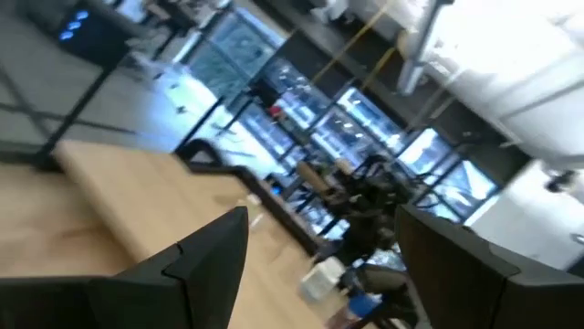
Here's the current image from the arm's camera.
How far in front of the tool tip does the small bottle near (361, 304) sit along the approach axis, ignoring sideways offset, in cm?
28.8 centimetres
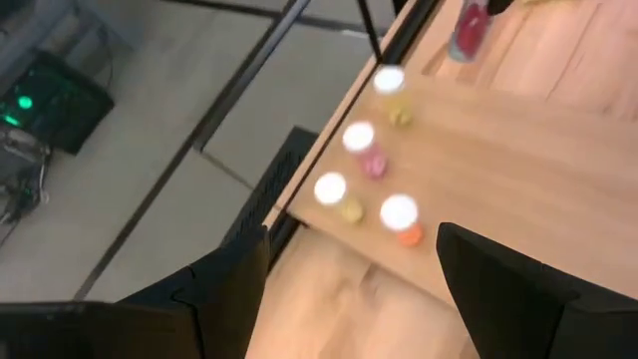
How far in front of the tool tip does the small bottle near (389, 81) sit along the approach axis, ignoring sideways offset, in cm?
19.4 centimetres
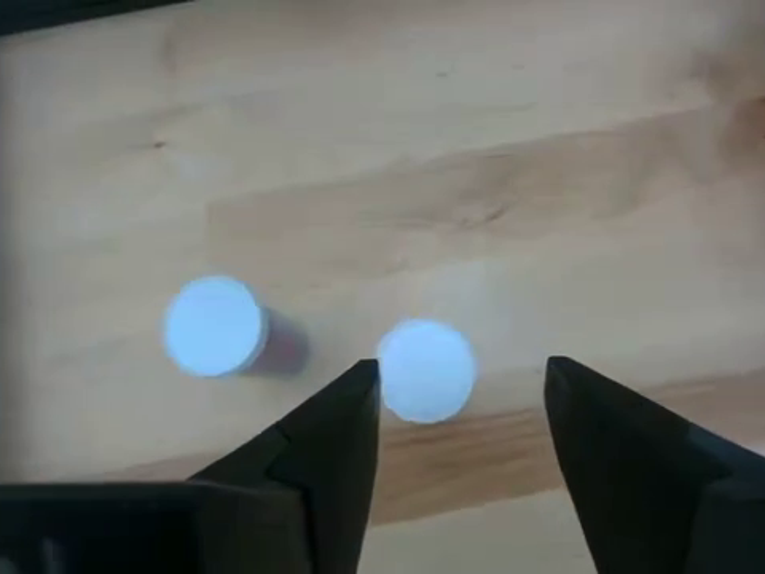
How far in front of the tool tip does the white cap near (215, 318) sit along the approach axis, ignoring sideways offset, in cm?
2.5 centimetres
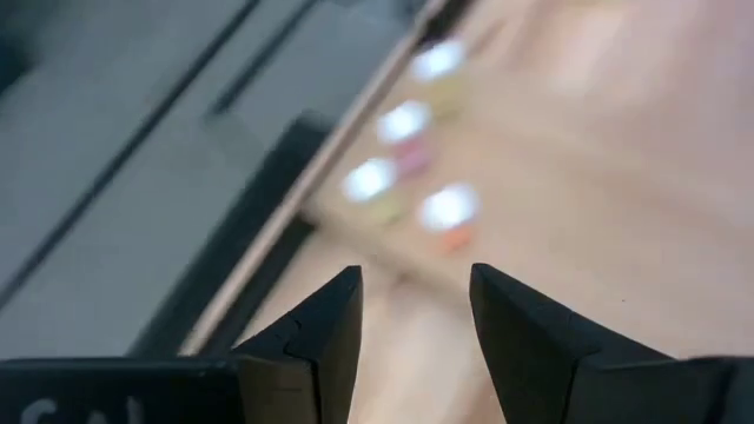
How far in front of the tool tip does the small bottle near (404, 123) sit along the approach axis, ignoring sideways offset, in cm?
18.1 centimetres
